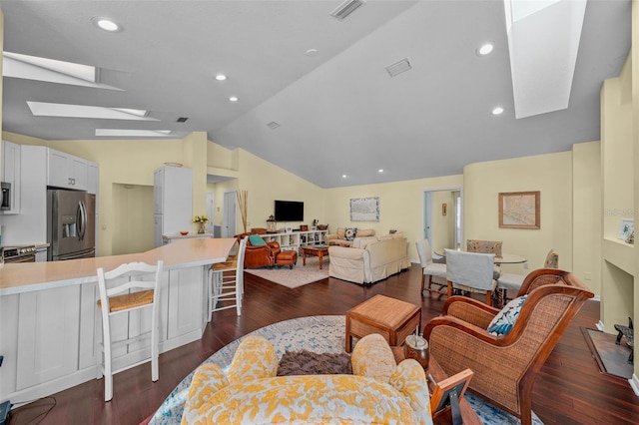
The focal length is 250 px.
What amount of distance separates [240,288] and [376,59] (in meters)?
3.52

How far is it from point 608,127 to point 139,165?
794 centimetres

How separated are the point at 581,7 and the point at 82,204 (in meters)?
6.77

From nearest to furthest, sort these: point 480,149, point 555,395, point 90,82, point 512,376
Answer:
point 512,376
point 555,395
point 90,82
point 480,149

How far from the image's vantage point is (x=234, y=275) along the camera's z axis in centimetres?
506

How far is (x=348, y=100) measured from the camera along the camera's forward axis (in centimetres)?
424

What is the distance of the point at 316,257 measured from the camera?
7348 mm

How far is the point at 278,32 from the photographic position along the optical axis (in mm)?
2348

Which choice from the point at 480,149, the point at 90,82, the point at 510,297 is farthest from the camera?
the point at 480,149

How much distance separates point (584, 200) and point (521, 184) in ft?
3.25

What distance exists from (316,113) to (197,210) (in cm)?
352

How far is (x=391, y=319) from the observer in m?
2.16

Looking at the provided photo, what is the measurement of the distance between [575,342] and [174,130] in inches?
287

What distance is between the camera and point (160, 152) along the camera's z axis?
591 centimetres

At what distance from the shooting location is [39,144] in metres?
4.43

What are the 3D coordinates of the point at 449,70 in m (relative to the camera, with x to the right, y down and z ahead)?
(1.70, -1.86, 3.24)

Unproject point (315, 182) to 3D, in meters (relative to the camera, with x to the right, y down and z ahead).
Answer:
(-0.16, -1.08, 8.81)

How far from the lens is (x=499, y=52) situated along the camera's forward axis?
2.89 meters

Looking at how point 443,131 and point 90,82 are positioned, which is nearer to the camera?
point 90,82

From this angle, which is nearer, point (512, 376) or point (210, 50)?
point (512, 376)

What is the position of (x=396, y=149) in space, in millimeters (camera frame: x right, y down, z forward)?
(1723, -1412, 5512)

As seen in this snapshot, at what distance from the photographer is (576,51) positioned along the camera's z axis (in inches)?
106

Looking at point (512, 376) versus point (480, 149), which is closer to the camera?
point (512, 376)
